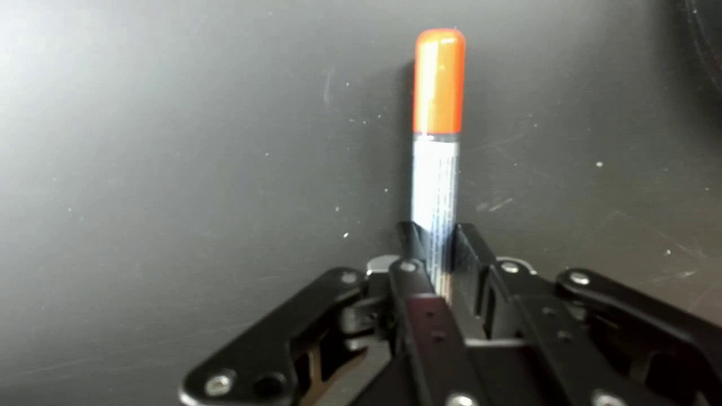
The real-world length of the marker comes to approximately 9 cm.
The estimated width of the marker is 2 cm.
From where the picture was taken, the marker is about 16 cm away.
